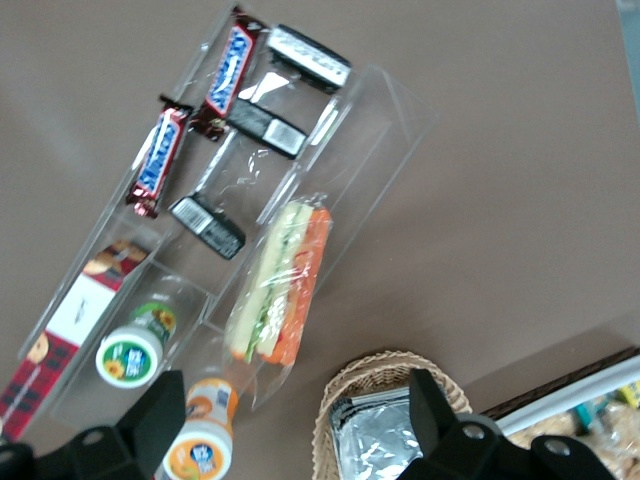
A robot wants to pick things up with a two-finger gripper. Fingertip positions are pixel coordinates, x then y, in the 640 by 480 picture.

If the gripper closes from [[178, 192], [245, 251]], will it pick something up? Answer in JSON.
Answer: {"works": false, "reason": "blocked"}

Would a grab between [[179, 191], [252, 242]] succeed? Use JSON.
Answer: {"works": false, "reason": "blocked"}

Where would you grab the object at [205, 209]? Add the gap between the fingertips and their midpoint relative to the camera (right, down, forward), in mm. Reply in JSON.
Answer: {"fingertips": [[196, 240], [228, 204]], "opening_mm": 50, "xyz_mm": [-113, -18, 391]}

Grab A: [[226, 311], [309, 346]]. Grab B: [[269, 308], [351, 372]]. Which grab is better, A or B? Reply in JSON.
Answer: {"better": "A", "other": "finger_hits_object"}

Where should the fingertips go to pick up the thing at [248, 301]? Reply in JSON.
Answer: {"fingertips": [[226, 292], [316, 358]]}

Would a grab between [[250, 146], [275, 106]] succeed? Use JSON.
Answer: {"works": true}

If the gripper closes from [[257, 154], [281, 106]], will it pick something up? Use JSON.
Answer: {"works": true}

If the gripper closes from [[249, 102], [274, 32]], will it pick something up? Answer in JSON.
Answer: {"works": false, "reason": "blocked"}

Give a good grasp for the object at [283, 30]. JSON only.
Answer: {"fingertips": [[295, 91], [319, 37]]}

